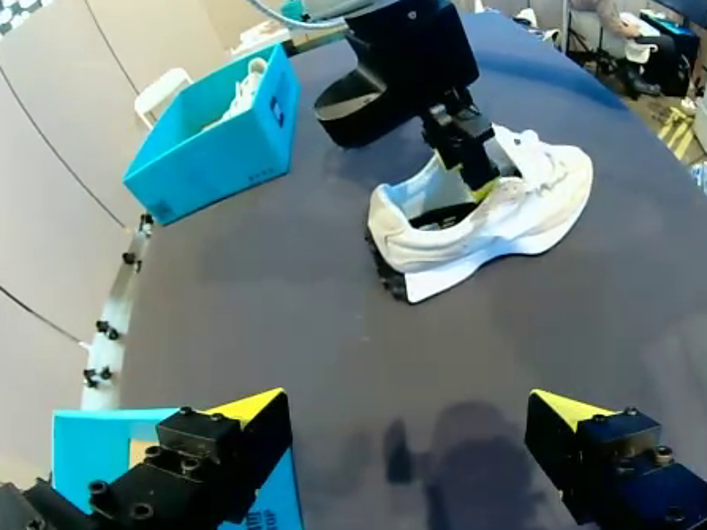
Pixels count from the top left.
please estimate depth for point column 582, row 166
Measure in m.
About 0.302 metres from the camera.
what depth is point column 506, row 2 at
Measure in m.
Depth: 1.510 metres.
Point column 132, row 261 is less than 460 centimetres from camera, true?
Yep
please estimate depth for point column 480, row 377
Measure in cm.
Close to 28.8 centimetres.
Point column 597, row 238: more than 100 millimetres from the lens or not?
Yep
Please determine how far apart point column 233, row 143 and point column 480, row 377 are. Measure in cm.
Approximately 47.6 centimetres.
